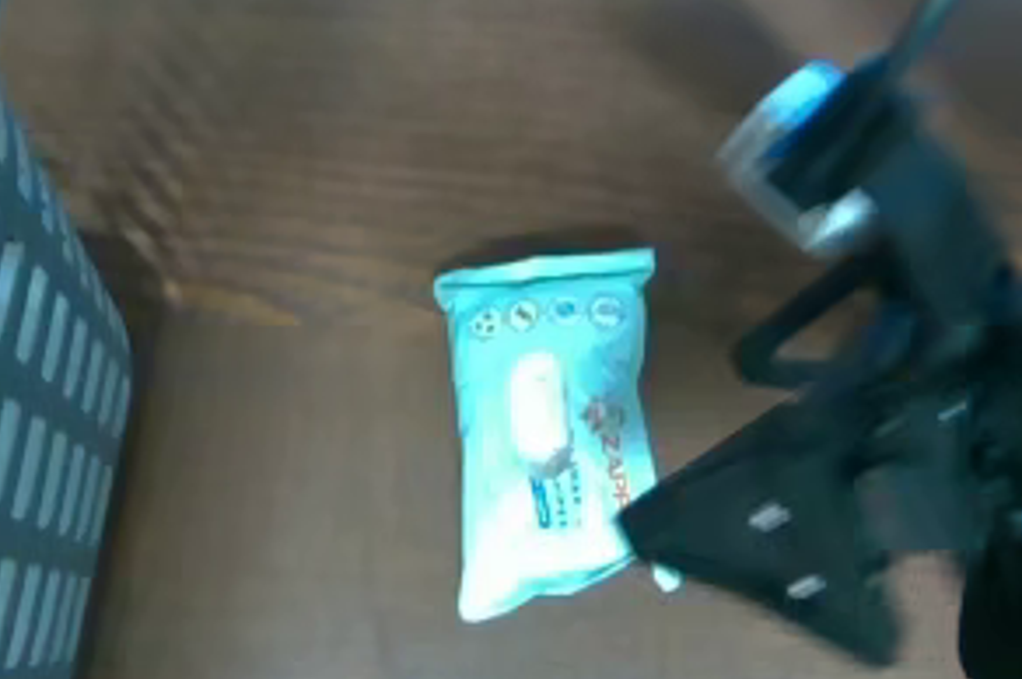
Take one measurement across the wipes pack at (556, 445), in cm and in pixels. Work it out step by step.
Actual span: about 12.0 cm
Edge pixels: (542, 257), (568, 592)
Apparent span = sqrt((568 - 542)^2 + (592 - 257)^2) = 336 px
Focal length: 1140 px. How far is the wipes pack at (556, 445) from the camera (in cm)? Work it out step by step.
Distance = focal length * actual span / apparent span = 1140 * 12.0 / 336 = 40.7 cm
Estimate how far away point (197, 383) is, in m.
0.45
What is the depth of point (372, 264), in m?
0.47
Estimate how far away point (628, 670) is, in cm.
40.2
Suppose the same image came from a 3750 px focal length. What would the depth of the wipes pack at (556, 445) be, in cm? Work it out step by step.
Distance = focal length * actual span / apparent span = 3750 * 12.0 / 336 = 133.9 cm
